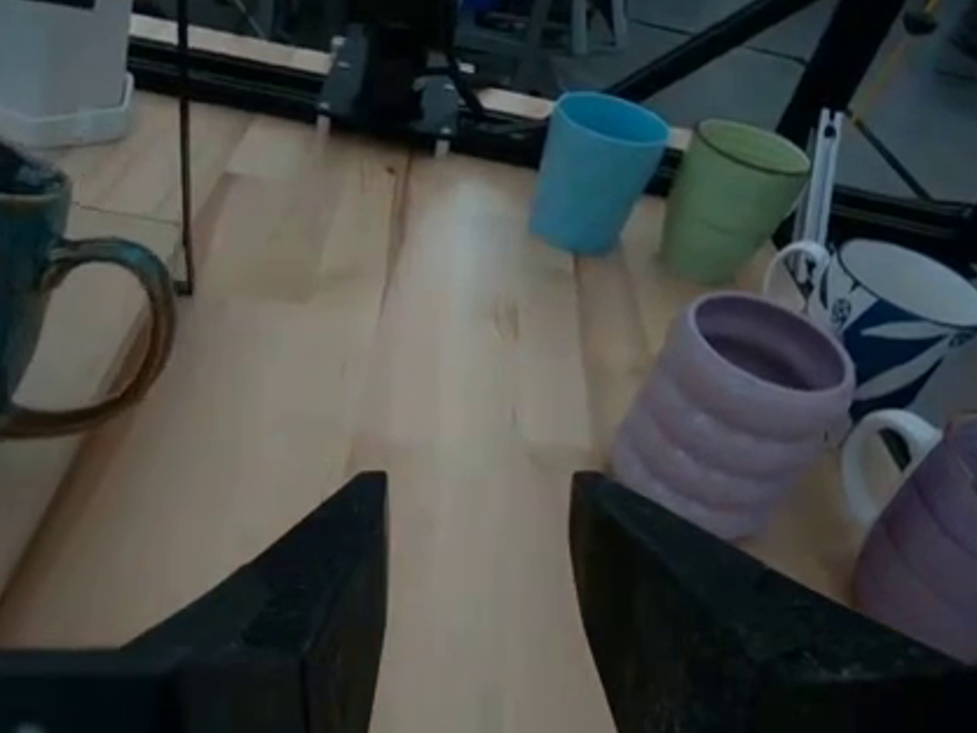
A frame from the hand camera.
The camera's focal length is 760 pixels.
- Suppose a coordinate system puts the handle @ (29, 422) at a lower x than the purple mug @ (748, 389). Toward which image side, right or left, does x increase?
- right
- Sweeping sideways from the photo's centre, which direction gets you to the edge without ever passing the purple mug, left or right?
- left
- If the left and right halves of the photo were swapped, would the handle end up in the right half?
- yes
